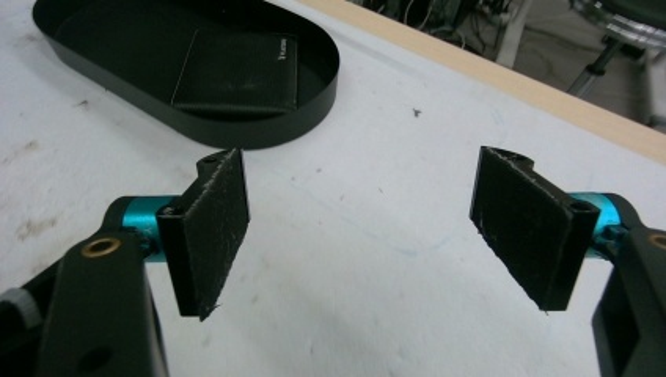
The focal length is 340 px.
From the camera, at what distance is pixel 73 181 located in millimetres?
234

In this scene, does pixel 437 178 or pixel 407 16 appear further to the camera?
pixel 407 16

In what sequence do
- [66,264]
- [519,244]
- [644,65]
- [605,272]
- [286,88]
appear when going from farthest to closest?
[644,65]
[286,88]
[605,272]
[519,244]
[66,264]

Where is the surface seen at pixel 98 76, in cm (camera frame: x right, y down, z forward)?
(-19.2, -9.2, 27.8)

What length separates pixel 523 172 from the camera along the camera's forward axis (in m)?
0.09

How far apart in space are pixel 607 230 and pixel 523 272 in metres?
0.02

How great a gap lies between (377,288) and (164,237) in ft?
0.50

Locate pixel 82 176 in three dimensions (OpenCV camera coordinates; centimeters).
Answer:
(-17.5, -0.8, 23.7)

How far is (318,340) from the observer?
0.18m

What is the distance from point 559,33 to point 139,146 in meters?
1.99

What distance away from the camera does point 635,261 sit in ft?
0.22

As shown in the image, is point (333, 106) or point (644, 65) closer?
point (333, 106)

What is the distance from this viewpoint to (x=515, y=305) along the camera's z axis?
202 mm

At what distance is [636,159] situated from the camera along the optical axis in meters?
0.28

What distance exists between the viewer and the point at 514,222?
0.298 ft

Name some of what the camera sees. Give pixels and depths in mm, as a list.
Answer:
- tray (95, 40): 326 mm

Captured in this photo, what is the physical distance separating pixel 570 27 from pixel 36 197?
7.065 ft

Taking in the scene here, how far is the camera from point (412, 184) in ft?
0.82
